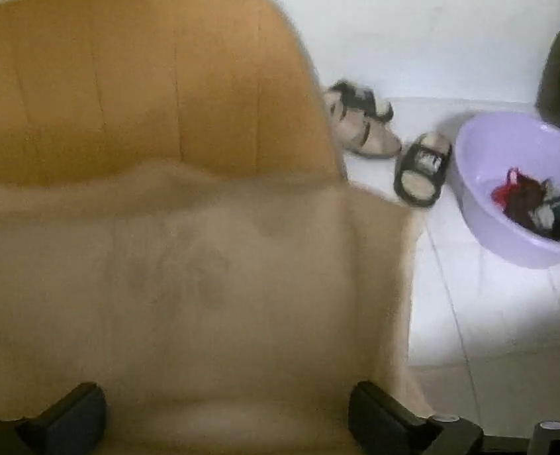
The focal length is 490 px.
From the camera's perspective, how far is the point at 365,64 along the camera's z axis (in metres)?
1.310

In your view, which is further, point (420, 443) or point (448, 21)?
point (448, 21)

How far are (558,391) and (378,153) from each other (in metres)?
0.713

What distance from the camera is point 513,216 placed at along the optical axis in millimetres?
1132

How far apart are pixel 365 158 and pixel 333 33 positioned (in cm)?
33.7

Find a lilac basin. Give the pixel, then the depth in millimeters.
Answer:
(537,186), 1174 millimeters

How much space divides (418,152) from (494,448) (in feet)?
3.963

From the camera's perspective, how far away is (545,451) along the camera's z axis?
7.5cm

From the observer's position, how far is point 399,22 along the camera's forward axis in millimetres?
1207

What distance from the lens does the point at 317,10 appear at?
117.2 cm

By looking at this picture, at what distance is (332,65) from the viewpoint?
1.313m

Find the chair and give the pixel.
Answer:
(67, 80)

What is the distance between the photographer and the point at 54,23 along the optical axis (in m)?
0.208

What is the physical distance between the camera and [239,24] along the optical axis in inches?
8.79

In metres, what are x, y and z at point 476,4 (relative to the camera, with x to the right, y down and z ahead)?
(0.527, -0.595, 1.155)

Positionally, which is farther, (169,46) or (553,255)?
(553,255)

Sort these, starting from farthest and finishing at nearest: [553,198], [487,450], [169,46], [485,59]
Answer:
[485,59]
[553,198]
[169,46]
[487,450]

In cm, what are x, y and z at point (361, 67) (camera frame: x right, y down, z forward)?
(23.0, -44.1, 132.3)

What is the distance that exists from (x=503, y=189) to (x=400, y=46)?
46.2cm
